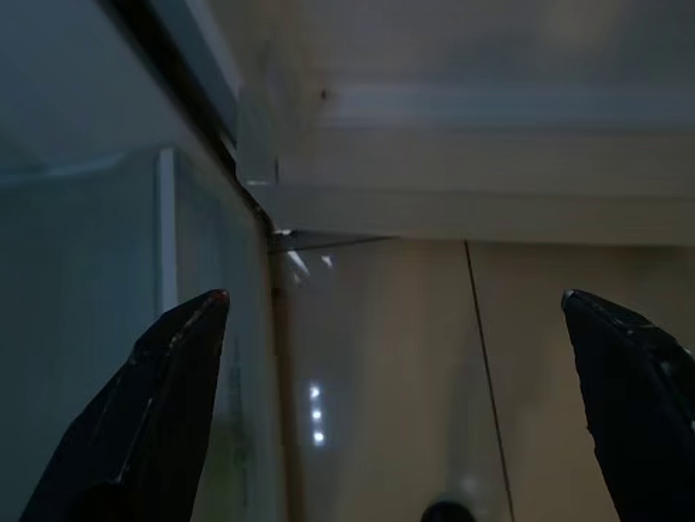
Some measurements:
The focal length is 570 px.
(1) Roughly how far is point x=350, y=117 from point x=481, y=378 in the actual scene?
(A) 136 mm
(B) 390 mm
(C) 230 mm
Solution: B
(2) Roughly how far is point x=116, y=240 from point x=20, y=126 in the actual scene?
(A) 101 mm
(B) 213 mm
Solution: A
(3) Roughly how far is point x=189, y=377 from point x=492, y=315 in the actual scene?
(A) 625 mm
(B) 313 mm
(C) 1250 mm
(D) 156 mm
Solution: A
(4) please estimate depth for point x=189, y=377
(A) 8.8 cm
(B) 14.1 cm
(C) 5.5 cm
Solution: A
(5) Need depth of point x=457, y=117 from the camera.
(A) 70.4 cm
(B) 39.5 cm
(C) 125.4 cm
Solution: B
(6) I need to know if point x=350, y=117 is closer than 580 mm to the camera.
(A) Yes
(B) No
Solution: A
